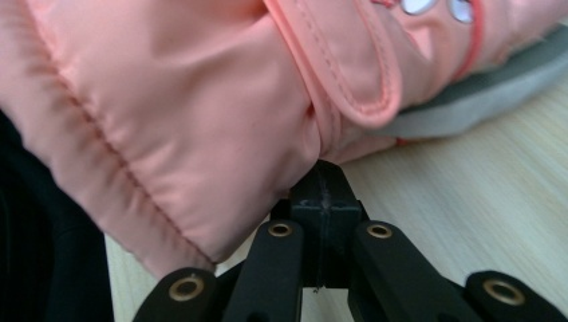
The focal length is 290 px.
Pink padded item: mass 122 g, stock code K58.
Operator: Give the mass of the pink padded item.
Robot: The pink padded item has a mass of 122 g.
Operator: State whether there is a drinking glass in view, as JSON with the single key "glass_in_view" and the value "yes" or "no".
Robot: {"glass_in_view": "no"}
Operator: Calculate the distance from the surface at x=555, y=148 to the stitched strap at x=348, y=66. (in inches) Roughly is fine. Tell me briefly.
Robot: Straight line: 4 inches.
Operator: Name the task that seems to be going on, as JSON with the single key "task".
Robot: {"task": "gripping or moving a pink padded shoe"}
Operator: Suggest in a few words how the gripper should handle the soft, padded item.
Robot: Grip the fabric gently but firmly.
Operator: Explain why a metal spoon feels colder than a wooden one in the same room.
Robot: Metal conducts heat away from your hand faster than wood does, so it feels colder.
